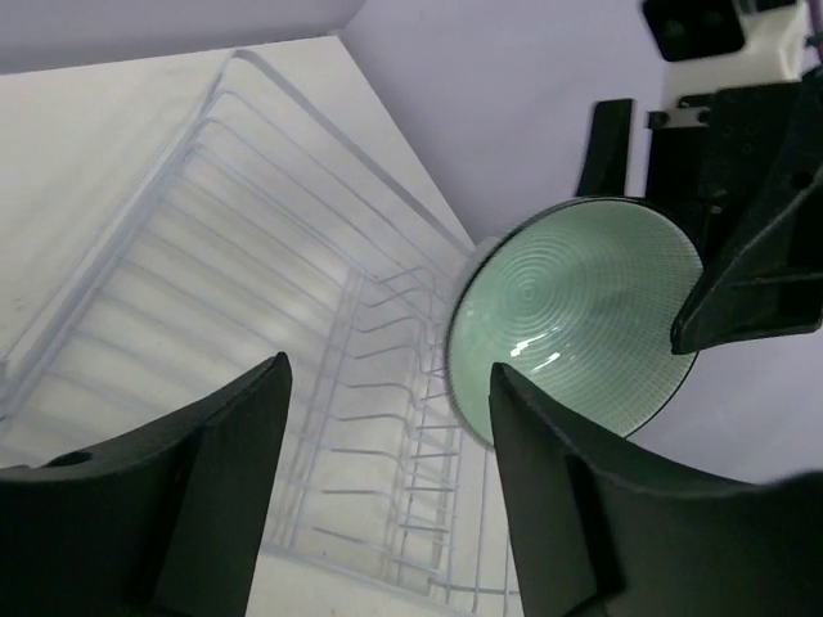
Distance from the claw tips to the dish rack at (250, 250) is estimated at 33.1 cm.
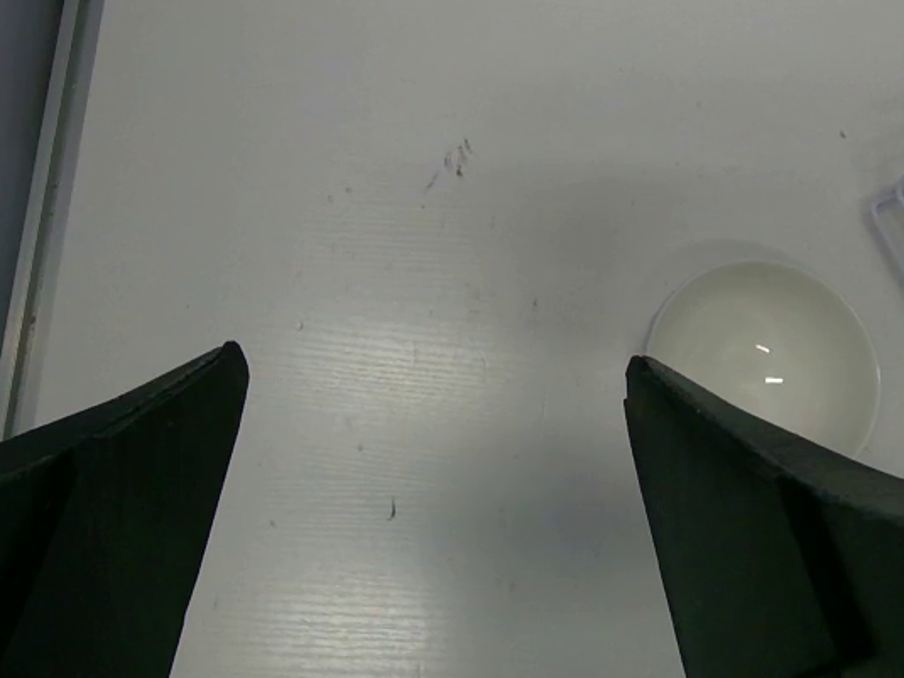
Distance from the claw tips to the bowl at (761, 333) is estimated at 31.1 cm.
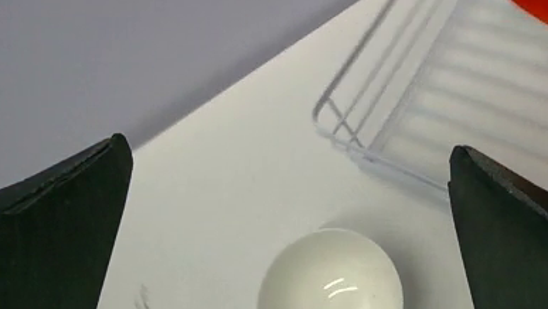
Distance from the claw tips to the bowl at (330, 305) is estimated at 38.2 cm.
